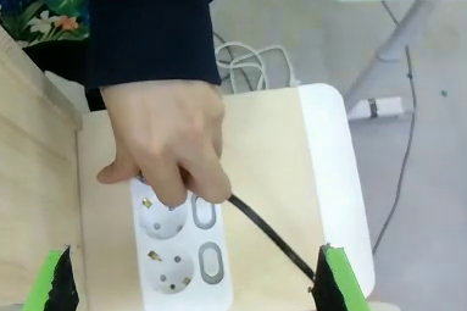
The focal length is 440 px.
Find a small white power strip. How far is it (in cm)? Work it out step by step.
Location: (181, 242)
Endpoints: (136, 252), (225, 243)
Size in pixels = sqrt((225 - 136)**2 + (252 - 243)**2) = 89 px
True size ~ 6.8 cm
Depth = focal length * true size / size in pixels = 440 * 6.8 / 89 = 33.6 cm
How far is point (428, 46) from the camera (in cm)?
143.3
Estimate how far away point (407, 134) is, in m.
1.34
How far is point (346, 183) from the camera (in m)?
0.37
